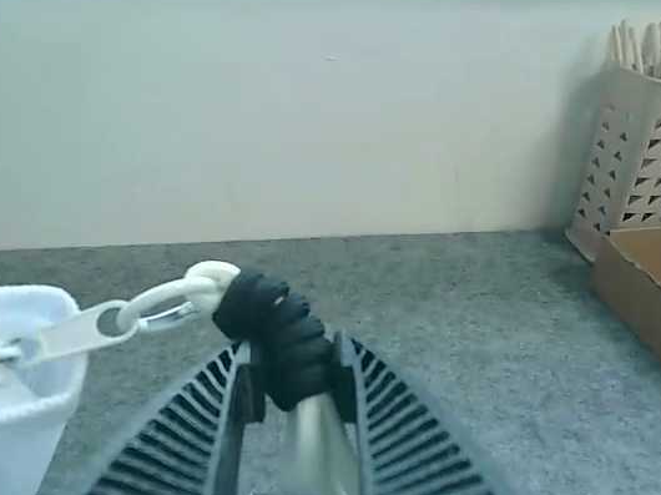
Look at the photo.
Input: How far into the scene is pixel (x=444, y=329), counting from the camera, in cm? Just the number.
Output: 44
Input: From where this photo was taken, how far away is pixel (x=488, y=62), in cm? Just the number.
Output: 49
Input: Tell me the distance from the viewpoint to pixel (x=322, y=114). Report lengths in cm. Just the number.
Output: 49
Input: Depth-wise, which is further back, pixel (x=601, y=82) or pixel (x=19, y=23)?
Output: pixel (x=601, y=82)
Input: Pixel (x=354, y=207) vs pixel (x=419, y=490): is the first one farther from the camera? True or false?
Output: true
Input: Can you estimate how far pixel (x=354, y=207) is from pixel (x=19, y=23), in cm? Just the number.
Output: 31
Input: What is the true 3D distance from pixel (x=488, y=62) to pixel (x=601, y=82), in cm? Just the number.
Output: 12
